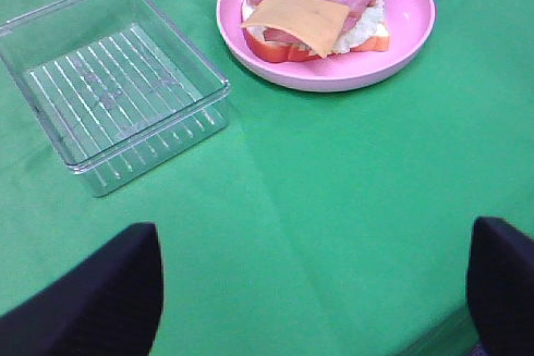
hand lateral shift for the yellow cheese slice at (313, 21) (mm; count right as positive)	6
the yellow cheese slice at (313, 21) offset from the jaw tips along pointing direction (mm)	377
